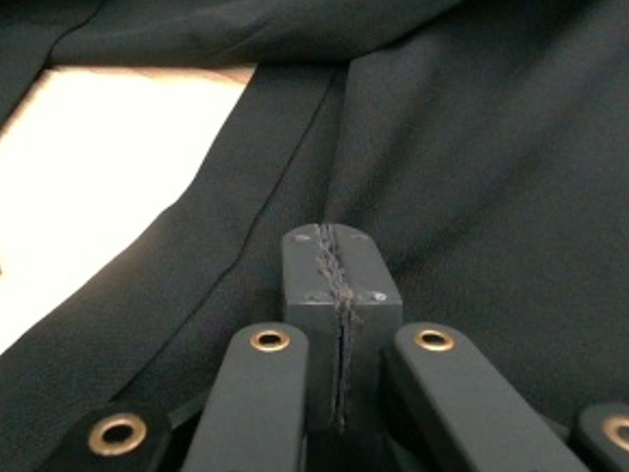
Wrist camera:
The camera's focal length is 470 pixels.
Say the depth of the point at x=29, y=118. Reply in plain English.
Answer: Somewhere near 18 centimeters.
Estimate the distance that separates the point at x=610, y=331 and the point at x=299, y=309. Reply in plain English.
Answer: 8 centimeters or so.
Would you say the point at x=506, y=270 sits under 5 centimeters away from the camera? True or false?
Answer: False
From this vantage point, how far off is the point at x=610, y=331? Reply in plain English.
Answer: Somewhere near 11 centimeters.
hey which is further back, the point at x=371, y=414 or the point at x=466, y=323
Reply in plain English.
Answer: The more distant is the point at x=466, y=323.
